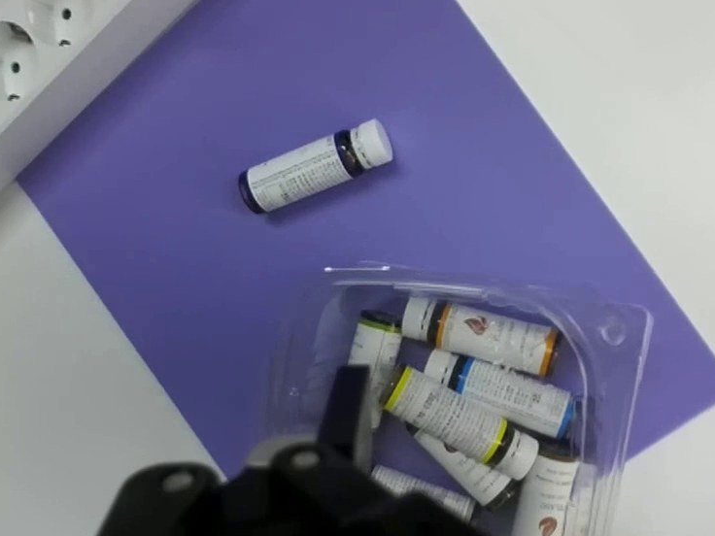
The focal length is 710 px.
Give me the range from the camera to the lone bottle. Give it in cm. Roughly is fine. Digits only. 35
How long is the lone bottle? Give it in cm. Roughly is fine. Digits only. 8
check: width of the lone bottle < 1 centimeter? no
